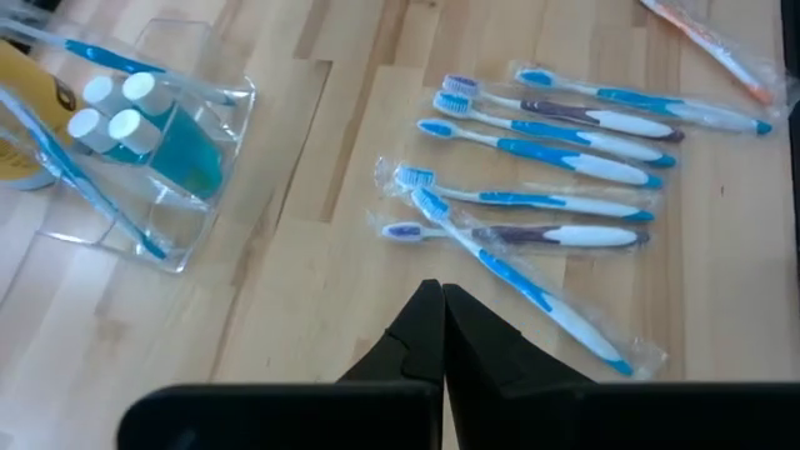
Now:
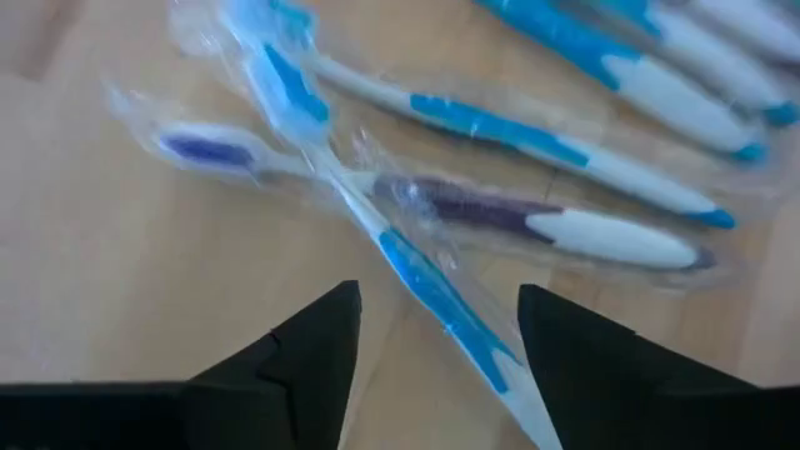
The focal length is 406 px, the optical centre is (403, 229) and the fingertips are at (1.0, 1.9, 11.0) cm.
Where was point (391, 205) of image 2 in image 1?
[481, 240]
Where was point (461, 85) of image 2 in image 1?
[501, 185]
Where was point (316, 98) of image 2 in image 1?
[442, 202]
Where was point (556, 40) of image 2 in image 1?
[540, 156]
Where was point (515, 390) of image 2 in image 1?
[555, 309]
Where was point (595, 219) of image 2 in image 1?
[577, 228]
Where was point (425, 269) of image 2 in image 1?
[500, 265]
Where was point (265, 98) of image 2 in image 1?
[422, 206]
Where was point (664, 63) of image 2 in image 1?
[593, 153]
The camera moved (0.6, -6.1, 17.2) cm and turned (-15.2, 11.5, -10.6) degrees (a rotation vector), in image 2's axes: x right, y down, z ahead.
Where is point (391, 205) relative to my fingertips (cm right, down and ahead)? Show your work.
Match in image 1: (481, 240)
Lens distortion: small
With the camera's turn undone = (481, 240) rotated by (15.2, -11.5, 10.6) degrees = (406, 138)
Shift in y = 138 - 205 = -67 px
Pixels from centre = 138 - 229 = -91 px
Depth = (focal length * move down - pixels from centre * move ahead) / shift = (406 * (-6.1) - (-91) * 17.2) / (-67) = (-2476.6 - (-1565.2)) / (-67) = -911.4 / (-67) = 13.6 cm
Right of the camera = (x - centre x) * depth / focal length = (391 - 403) * 13.6 / 406 = -0.4 cm
Down from the camera = (y - centre y) * depth / focal length = (205 - 229) * 13.6 / 406 = -0.8 cm
Offset = (right, down, depth) - fingertips = (-0.4, -0.8, 13.6) - (1.0, 1.9, 11.0) = (-1.4, -2.7, 2.6) cm
Between the fingers? no
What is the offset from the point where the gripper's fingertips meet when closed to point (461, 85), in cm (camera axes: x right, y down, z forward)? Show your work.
Match in image 1: (501, 185)
Lens distortion: small, but the point shifts too little to triangulate reliably
Depth by eye ≈ 14.1 cm
Right of the camera = (x - centre x) * depth / focal length = (461 - 403) * 14.1 / 406 = 2.0 cm
Down from the camera = (y - centre y) * depth / focal length = (85 - 229) * 14.1 / 406 = -5.0 cm
Offset = (right, down, depth) - fingertips = (2.0, -5.0, 14.1) - (1.0, 1.9, 11.0) = (1.0, -6.9, 3.1) cm
Between the fingers? no
